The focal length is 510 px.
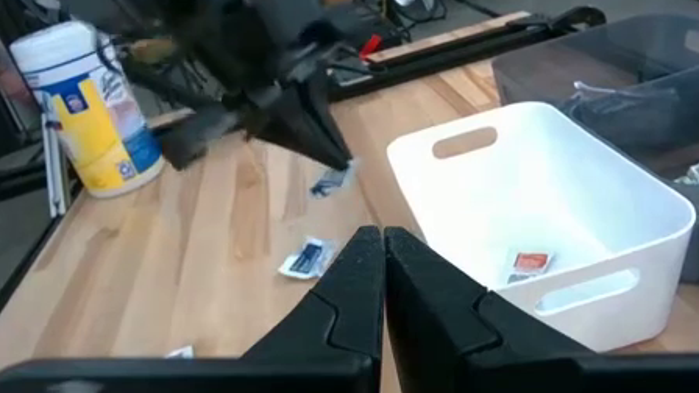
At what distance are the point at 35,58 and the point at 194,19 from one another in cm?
33.8

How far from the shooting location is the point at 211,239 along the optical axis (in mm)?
516

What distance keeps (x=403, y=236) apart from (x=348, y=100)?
0.671 metres

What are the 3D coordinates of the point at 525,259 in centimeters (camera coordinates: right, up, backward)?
(12.8, -4.6, -37.5)

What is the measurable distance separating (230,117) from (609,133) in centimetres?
31.5

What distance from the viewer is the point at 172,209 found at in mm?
590

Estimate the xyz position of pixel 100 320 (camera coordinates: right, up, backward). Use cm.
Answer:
(-21.7, -10.8, -44.5)

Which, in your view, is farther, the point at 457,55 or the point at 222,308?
the point at 457,55

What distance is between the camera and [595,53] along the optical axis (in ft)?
1.776

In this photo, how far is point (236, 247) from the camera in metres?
0.494

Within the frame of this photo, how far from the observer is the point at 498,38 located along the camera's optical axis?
0.775 m

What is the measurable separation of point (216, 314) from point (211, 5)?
0.785ft

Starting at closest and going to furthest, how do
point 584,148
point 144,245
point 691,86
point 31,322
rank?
point 584,148
point 691,86
point 31,322
point 144,245

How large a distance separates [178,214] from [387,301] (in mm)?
524

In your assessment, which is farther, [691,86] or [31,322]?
[31,322]

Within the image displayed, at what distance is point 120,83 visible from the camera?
24.43 inches

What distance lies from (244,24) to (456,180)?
0.219 metres

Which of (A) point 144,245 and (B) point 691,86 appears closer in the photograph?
(B) point 691,86

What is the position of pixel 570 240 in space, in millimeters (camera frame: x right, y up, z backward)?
(165, -33, -384)

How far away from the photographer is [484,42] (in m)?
0.778

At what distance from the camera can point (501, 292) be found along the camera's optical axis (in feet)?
0.840

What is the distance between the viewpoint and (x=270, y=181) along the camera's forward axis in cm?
59.3

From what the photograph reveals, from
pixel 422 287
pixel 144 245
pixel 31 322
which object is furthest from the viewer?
pixel 144 245
